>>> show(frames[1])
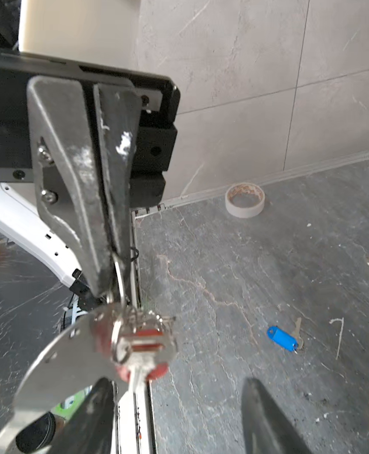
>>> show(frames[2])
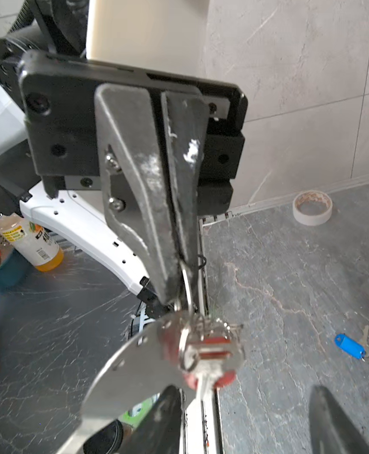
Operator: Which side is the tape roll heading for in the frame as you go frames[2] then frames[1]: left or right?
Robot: Left.
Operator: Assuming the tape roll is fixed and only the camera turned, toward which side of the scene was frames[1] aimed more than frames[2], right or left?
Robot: Right.
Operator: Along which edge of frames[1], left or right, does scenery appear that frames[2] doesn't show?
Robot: Right.
